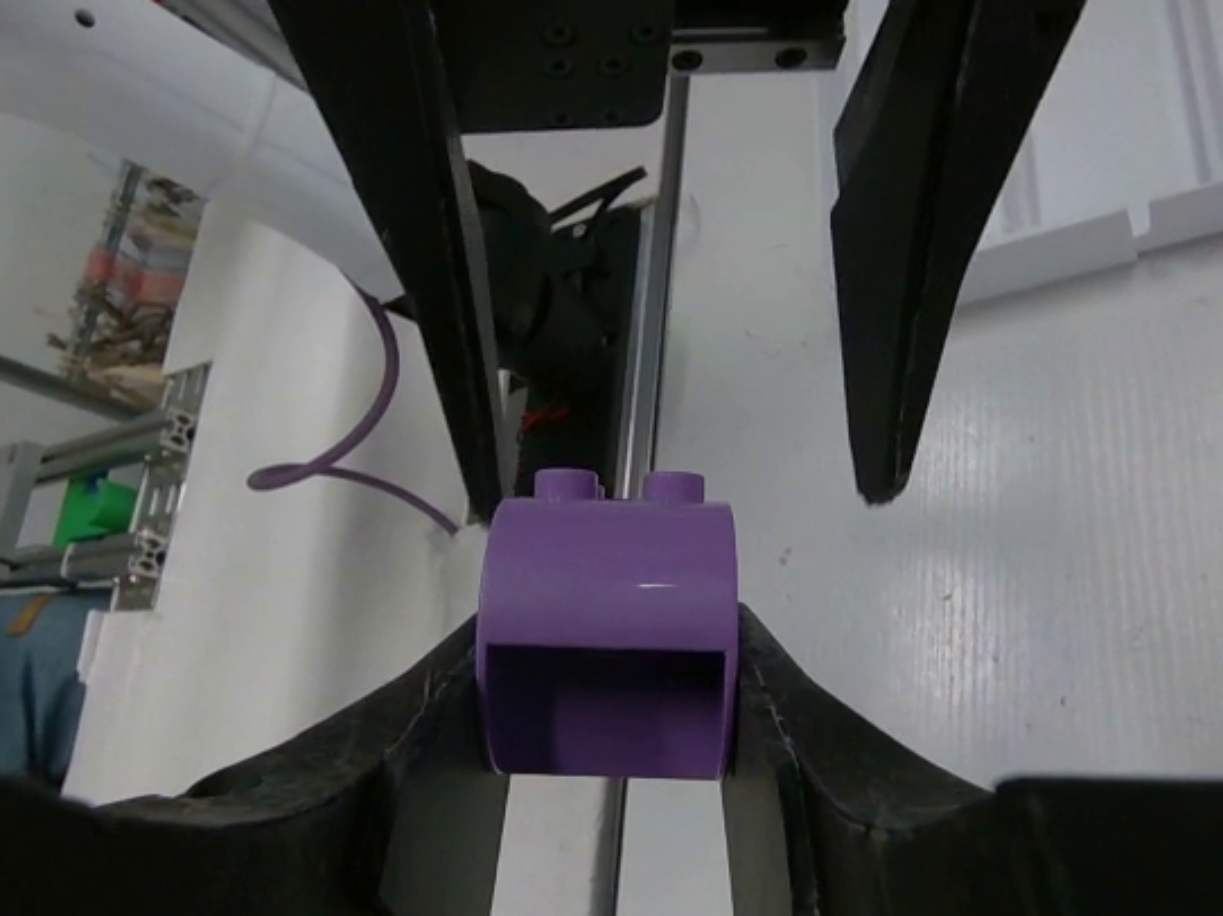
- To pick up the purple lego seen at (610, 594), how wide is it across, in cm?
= 3.1
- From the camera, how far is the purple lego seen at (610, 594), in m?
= 0.107
